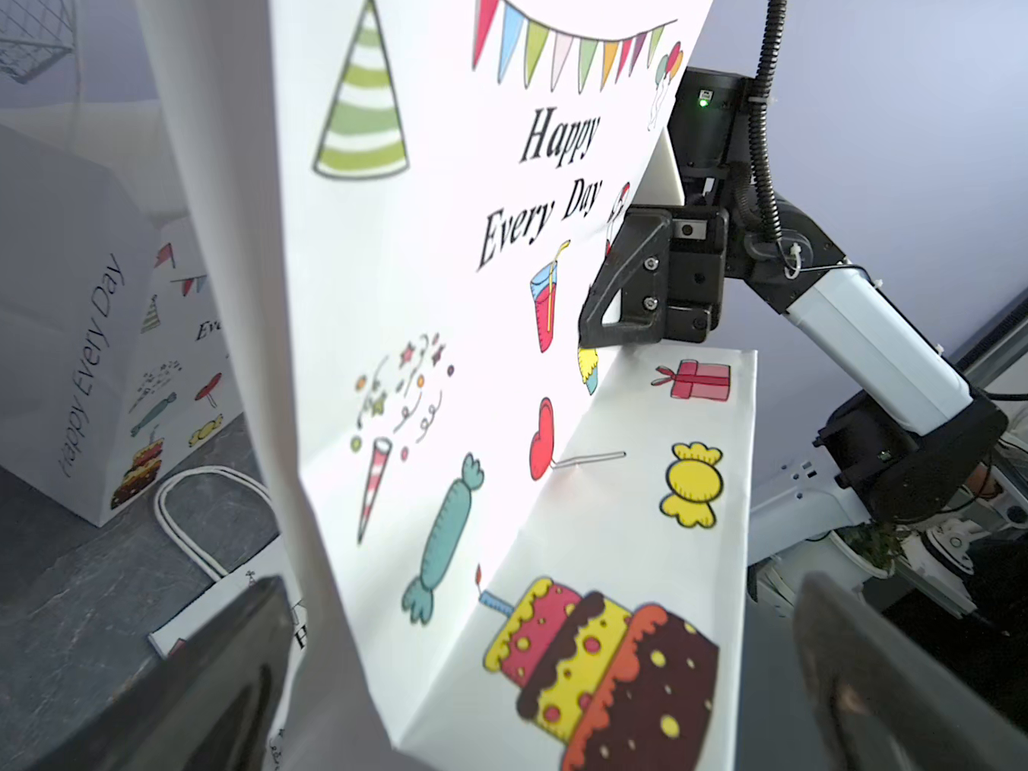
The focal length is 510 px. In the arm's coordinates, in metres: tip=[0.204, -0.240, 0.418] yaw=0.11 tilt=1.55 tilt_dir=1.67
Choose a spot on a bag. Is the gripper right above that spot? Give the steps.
Bag: pixel (93, 388)
Spot straight below the gripper: (426, 734)
Error right in the picture ≈ -0.216 m
Error up in the picture ≈ 0.242 m
Picture right, in the arm's axes = (cos(yaw), sin(yaw)) = (cos(0.11), sin(0.11)) = (0.994, 0.110)
Picture up, in the arm's axes = (-sin(yaw), cos(yaw)) = (-0.110, 0.994)
Move = error right × picture right + error up × picture up = -0.216 × (0.994, 0.110) + 0.242 × (-0.110, 0.994) = (-0.241, 0.217) m
Goal = tip + move = (0.204, -0.240) + (-0.241, 0.217) = (-0.037, -0.023) m
Length of the move = √((-0.241)² + 0.217²) = 0.324 m
Lined up (within 0.02 m)? 0.324 ≥ 0.02, so no
